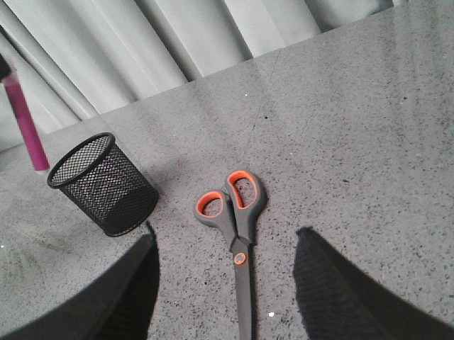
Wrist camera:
In the horizontal range covered by the pink pen at (8, 77) and the scissors at (235, 219), is the pink pen at (8, 77) at the left or right end? left
Which way should the camera pan to push the pink pen at (8, 77) further from the centre of the view, right or left? right
Does a band rising from the image's bottom edge touch the scissors at (235, 219) before it touches the pink pen at (8, 77)? yes
With pixel rows counted downward from the top edge, which has the smaller row number, the scissors at (235, 219) or the pink pen at (8, 77)? the pink pen
